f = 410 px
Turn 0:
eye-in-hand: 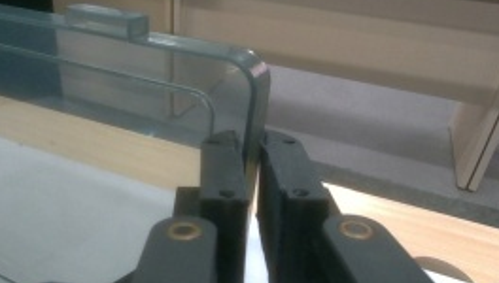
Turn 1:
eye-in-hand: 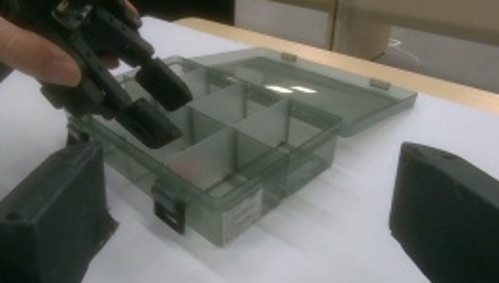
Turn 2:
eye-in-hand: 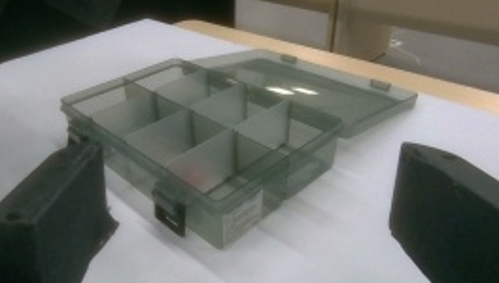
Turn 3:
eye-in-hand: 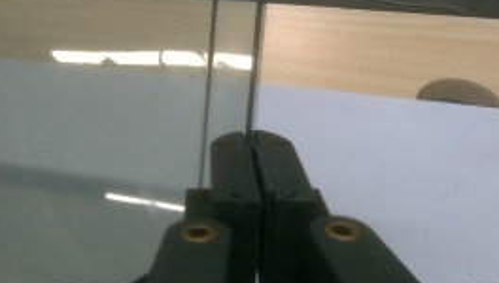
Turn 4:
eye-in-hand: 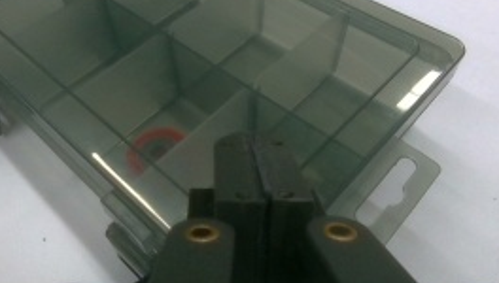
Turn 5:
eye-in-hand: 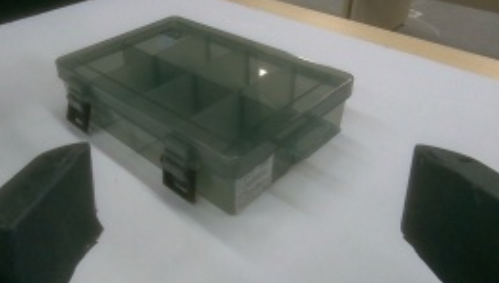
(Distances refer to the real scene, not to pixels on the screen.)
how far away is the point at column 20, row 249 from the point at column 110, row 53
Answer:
approximately 31 cm
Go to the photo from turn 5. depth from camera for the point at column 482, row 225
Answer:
approximately 8 cm
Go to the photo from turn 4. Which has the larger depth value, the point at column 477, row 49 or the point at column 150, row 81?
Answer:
the point at column 477, row 49
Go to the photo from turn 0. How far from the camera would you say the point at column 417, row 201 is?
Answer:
approximately 152 cm
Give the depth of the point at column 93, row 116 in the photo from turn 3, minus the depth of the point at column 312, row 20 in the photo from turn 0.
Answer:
-126 cm
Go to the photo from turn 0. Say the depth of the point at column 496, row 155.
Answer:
approximately 186 cm
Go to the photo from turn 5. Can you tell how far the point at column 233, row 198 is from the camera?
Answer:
approximately 24 cm
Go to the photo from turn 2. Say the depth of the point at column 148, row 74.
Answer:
approximately 40 cm
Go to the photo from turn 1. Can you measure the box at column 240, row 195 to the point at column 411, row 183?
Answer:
approximately 15 cm
